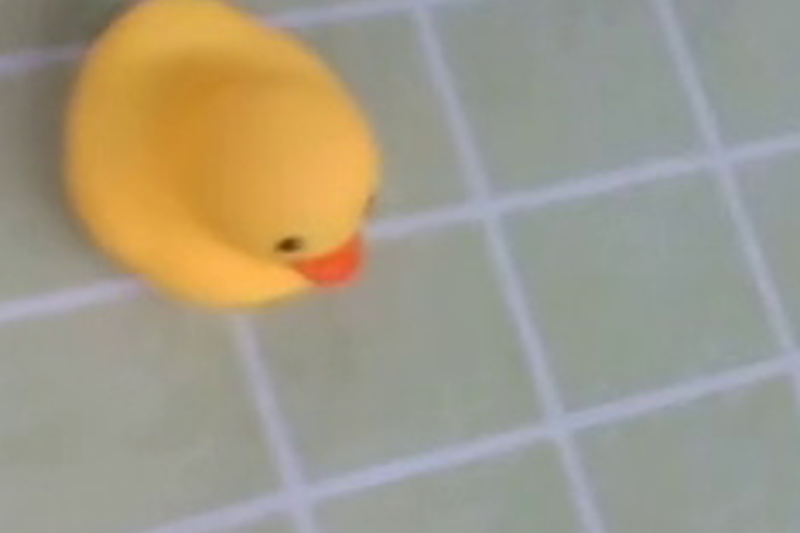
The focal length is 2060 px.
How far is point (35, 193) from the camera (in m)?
0.323
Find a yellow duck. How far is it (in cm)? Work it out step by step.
Location: (217, 158)
Endpoints: (76, 84), (356, 233)
Apparent size = √((356 - 76)² + (233 - 84)²) = 317 px
Actual size ≈ 5.0 cm
Distance = focal length · actual size / apparent size = 2060 · 5.0 / 317 = 32.5 cm
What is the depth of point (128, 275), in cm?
32.4
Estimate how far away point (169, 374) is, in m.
0.322
